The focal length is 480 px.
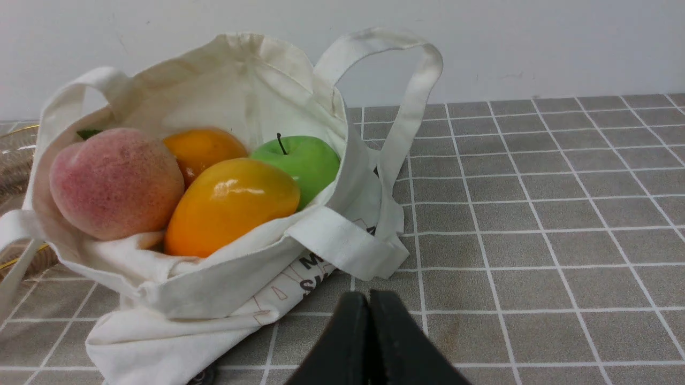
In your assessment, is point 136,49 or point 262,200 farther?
point 136,49

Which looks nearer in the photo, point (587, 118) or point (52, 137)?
point (52, 137)

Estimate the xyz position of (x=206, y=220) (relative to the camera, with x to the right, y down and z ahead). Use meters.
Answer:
(-0.079, 0.013, 0.286)

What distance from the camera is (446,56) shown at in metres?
0.510

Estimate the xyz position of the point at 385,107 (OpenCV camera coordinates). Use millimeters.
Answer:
(49, -101, 540)

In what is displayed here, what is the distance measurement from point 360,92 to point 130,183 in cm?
30.6

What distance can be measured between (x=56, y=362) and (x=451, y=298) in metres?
0.251

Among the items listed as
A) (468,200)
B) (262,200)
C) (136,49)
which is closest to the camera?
(262,200)

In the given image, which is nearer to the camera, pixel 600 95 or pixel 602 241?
pixel 602 241

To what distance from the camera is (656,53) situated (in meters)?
0.504

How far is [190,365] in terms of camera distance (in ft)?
0.861

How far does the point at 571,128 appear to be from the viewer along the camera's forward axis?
0.490 metres

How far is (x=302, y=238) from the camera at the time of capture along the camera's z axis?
253 mm

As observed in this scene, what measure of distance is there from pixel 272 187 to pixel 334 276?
8.8cm

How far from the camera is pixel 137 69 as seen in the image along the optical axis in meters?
0.534

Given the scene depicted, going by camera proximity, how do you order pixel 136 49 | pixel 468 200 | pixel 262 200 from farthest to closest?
pixel 136 49 → pixel 468 200 → pixel 262 200

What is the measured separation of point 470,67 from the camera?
0.515 m

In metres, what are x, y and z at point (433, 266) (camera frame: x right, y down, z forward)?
(0.065, 0.048, 0.340)

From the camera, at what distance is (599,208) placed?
15.27 inches

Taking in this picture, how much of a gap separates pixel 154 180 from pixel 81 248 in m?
0.062

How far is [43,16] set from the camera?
0.501 m

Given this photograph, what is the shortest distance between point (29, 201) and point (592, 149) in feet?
1.493

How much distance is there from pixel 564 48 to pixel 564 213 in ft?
0.689
